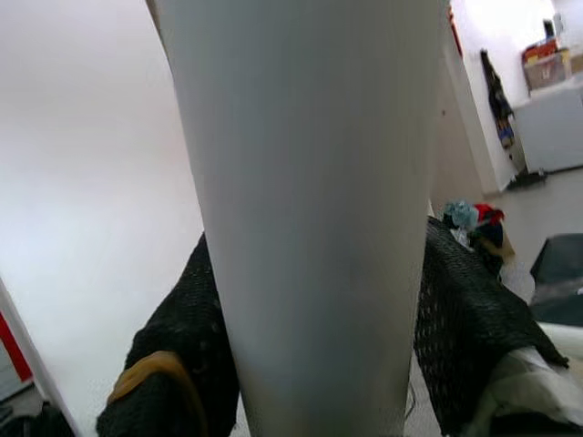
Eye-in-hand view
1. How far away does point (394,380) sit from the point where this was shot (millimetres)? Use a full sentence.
From the lens, point (394,380) is about 63 mm away.
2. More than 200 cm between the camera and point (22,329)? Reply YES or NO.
NO
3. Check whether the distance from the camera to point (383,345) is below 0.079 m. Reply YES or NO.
YES
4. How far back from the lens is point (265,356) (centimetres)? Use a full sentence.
Measured from the camera, point (265,356) is 5.7 cm away.
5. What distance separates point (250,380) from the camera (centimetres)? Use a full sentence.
Point (250,380) appears at a camera distance of 6.1 cm.
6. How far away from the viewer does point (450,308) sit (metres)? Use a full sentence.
Point (450,308) is at a depth of 0.064 m.
